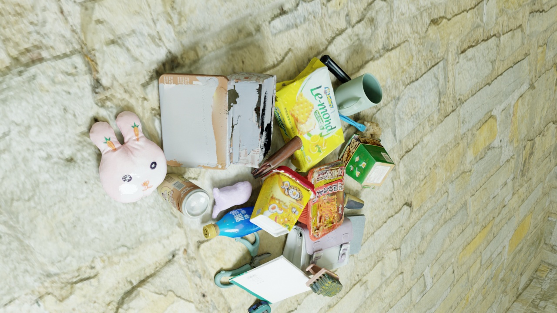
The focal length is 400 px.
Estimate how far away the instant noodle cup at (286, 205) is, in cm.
89.0
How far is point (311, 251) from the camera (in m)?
1.054
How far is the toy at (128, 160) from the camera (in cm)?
71.1
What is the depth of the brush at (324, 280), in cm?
103.0
